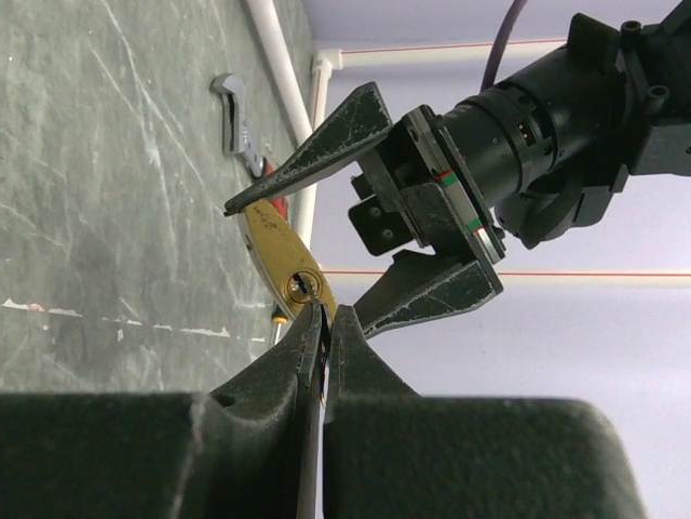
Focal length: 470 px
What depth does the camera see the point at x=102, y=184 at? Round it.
26 cm
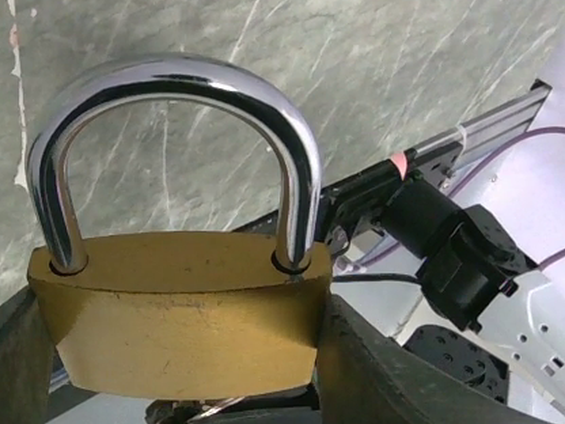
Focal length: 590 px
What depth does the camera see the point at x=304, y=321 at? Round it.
13 cm
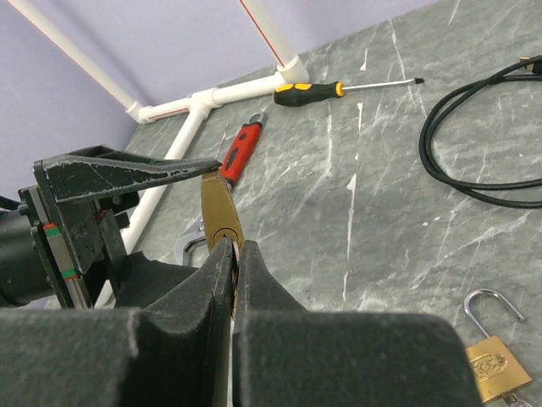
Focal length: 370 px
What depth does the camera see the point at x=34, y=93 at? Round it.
62 cm
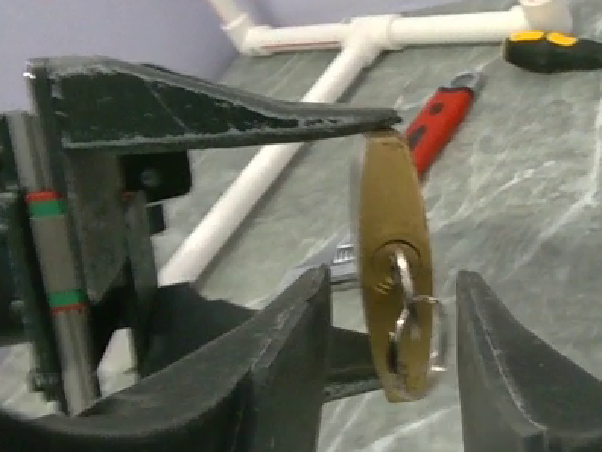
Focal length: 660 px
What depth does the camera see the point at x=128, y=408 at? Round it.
8 cm
